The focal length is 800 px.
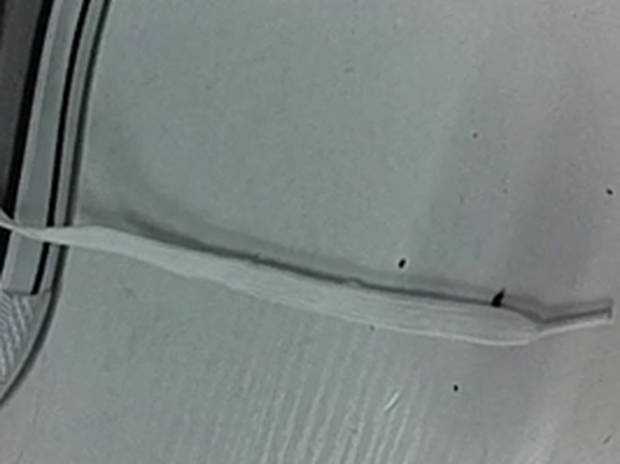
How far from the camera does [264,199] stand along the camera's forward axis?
0.237 m

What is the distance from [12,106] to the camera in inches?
9.85

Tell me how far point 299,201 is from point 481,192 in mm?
54

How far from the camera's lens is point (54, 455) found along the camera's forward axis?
10.66 inches

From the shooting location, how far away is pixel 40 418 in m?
0.275

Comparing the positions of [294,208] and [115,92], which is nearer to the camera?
[294,208]

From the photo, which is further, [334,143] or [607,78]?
[334,143]

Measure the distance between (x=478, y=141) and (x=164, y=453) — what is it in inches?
5.41

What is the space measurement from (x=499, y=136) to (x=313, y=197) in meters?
0.056

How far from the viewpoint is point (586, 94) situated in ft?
0.639

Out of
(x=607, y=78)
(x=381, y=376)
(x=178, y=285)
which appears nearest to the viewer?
(x=607, y=78)

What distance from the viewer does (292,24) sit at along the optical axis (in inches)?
9.30

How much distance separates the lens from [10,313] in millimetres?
256

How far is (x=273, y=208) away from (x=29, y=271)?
3.52 inches

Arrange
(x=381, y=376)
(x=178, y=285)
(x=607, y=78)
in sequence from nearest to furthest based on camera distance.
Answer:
(x=607, y=78), (x=381, y=376), (x=178, y=285)

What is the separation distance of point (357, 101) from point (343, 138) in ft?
0.037

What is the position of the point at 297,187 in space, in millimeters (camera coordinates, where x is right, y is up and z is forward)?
(-4, 13, 232)

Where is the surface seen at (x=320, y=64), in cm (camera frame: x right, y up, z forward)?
(0.3, 4.9, 23.1)

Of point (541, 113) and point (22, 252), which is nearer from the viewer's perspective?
point (541, 113)

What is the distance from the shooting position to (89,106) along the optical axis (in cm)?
27.3

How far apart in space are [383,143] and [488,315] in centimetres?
5.5

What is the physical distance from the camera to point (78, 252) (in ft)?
0.887

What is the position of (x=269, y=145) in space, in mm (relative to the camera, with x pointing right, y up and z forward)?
(-12, 26, 237)
